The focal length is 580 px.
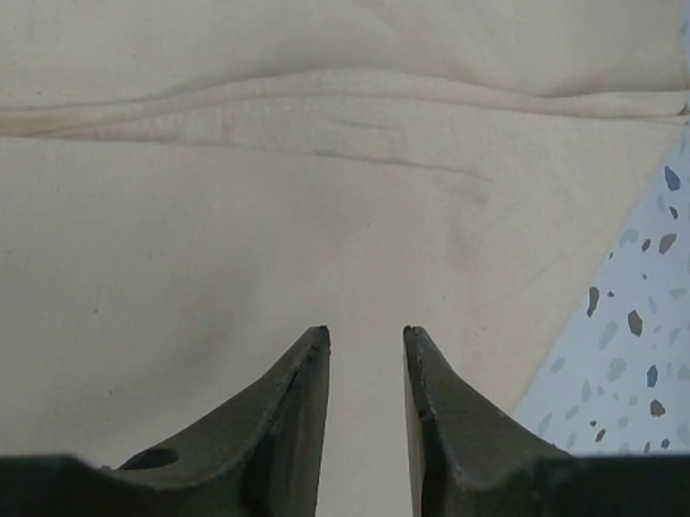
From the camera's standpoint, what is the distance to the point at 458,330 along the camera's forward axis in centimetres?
24.7

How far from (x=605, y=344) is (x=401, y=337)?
19.8cm

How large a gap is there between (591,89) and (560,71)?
0.03 meters

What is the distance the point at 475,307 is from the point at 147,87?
161 mm

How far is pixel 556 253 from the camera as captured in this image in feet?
0.90

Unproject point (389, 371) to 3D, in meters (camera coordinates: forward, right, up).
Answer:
(0.231, 0.018, -0.045)

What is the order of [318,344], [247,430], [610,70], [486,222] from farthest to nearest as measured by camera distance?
[610,70] → [486,222] → [318,344] → [247,430]

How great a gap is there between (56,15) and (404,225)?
0.15 m

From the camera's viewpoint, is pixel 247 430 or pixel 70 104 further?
pixel 70 104

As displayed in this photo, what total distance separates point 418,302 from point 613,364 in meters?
0.20

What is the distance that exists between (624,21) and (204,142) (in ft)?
0.91

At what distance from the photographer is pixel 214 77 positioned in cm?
23.3

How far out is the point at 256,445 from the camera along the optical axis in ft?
0.26

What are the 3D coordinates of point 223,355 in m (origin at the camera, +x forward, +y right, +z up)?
(0.205, -0.041, -0.033)

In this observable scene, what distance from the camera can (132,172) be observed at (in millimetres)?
191

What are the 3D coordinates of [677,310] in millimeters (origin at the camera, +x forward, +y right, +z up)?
(393, 238, -38)

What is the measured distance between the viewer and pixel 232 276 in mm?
203

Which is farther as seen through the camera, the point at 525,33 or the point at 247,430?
the point at 525,33

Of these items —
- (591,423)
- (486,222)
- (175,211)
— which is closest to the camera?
(175,211)

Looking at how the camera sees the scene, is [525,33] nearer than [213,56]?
No

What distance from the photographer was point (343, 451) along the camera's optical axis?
227 mm

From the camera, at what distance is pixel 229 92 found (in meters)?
0.22

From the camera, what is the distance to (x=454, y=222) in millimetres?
240
